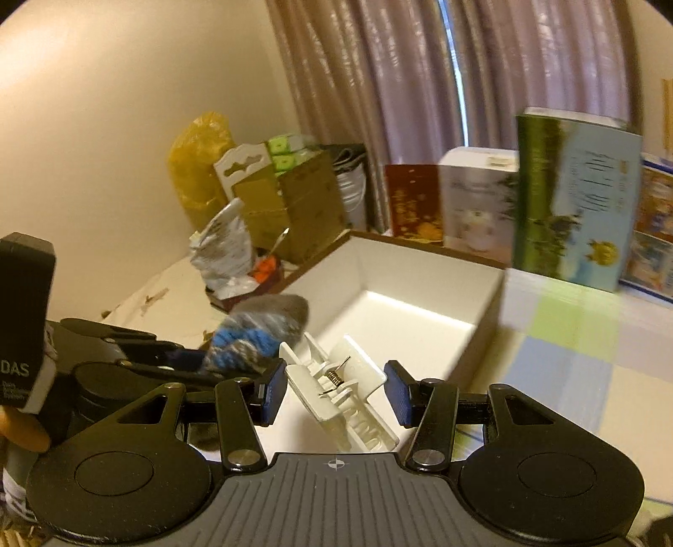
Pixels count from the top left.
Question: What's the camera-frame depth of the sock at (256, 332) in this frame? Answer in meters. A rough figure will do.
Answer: roughly 0.21 meters

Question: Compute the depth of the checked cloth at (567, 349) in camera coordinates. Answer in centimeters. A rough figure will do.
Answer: roughly 33 centimeters

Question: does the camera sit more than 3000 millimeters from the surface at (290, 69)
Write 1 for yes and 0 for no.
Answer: 0

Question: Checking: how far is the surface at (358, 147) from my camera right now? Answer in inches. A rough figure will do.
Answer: roughly 58 inches

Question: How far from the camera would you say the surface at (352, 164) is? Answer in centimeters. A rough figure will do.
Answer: roughly 141 centimeters

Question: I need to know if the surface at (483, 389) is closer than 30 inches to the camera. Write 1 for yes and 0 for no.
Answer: 1

